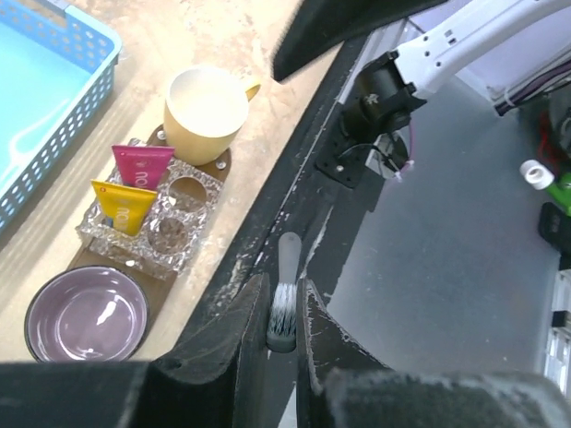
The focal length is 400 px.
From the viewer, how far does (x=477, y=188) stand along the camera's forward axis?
68.3 centimetres

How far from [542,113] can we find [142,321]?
815 mm

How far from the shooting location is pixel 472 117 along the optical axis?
73.5 centimetres

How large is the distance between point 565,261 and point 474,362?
0.966 feet

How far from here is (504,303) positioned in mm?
630

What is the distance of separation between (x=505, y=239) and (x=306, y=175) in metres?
0.378

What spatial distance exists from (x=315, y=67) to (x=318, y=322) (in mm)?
605

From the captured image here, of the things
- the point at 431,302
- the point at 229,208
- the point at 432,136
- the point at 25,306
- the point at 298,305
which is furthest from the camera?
the point at 432,136

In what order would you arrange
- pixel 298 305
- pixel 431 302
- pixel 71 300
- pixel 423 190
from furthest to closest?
pixel 423 190 → pixel 431 302 → pixel 71 300 → pixel 298 305

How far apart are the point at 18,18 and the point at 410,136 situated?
1.814 feet

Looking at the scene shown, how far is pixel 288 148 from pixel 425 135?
0.851 ft

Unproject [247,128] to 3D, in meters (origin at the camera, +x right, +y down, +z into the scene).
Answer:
(-0.052, -0.119, 0.561)

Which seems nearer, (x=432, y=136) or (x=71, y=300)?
(x=71, y=300)

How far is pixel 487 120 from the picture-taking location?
0.748 meters

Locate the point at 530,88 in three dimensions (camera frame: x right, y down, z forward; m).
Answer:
(0.462, -0.237, 0.723)

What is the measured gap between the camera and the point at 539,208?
727mm

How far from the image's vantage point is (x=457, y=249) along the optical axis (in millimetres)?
626

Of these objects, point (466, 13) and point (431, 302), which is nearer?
point (466, 13)

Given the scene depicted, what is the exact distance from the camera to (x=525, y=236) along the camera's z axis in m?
0.691

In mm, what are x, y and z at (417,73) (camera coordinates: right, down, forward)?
(156, -167, 464)

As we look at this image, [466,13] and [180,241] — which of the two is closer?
[180,241]

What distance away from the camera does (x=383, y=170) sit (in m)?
0.617

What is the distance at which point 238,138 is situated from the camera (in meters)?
0.552
